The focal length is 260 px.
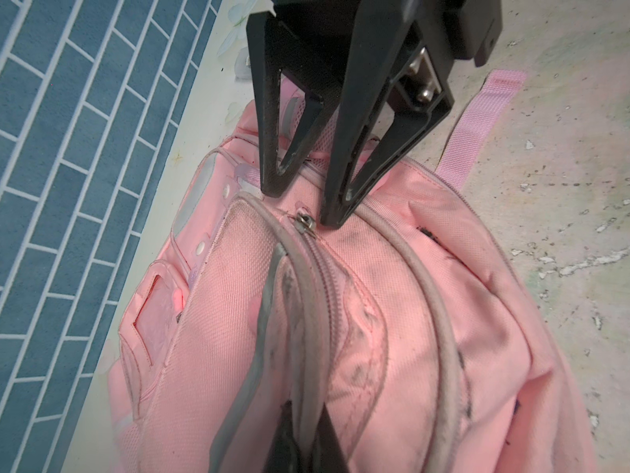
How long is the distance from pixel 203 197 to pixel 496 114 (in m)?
0.264

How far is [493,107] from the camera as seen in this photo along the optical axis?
0.231 meters

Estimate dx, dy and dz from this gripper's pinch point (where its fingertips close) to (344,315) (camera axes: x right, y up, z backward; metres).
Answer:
(0.016, 0.030, -0.010)

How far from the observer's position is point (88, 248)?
42.2 centimetres

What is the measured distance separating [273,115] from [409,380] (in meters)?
0.123

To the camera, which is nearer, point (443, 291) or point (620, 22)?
point (443, 291)

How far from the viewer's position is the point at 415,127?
5.17 inches

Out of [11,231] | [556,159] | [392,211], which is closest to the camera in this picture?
[392,211]

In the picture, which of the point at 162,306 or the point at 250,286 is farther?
the point at 162,306

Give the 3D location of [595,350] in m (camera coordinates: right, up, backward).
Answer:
(0.164, -0.062, -0.158)

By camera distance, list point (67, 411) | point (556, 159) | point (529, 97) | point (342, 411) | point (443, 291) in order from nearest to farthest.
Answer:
point (342, 411) < point (443, 291) < point (556, 159) < point (529, 97) < point (67, 411)

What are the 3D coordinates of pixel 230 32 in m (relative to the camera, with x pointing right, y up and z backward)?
(-0.158, 0.349, -0.509)

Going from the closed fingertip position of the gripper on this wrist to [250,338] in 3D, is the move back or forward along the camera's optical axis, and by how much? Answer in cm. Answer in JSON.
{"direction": "forward", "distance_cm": 3.8}

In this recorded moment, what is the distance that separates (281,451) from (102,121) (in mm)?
546

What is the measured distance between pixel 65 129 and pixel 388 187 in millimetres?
494

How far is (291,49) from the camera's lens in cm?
13.1

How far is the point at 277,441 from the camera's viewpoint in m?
0.069

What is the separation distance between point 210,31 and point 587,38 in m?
0.619

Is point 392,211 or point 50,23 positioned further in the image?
point 50,23

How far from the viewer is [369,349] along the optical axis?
0.317 ft

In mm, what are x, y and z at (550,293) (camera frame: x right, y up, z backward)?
(152, -35, -176)

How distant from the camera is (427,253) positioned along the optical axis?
0.416 feet

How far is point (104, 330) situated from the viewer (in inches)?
17.61

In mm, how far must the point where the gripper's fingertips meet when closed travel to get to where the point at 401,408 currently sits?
36

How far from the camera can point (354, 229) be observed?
0.433 ft

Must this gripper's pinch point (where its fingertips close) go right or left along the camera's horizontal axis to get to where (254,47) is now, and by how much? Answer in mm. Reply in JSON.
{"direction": "left", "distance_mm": 24}

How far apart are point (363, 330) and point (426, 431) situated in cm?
3.7
